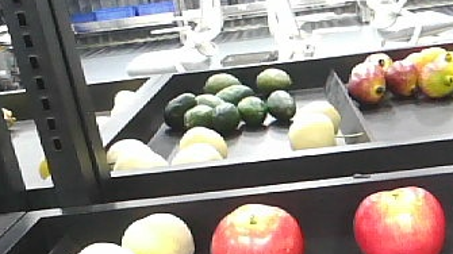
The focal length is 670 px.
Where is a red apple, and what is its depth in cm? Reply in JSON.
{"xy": [258, 243], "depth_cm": 68.6}
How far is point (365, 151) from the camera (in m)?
0.910
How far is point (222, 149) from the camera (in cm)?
108.3
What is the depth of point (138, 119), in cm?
129.5
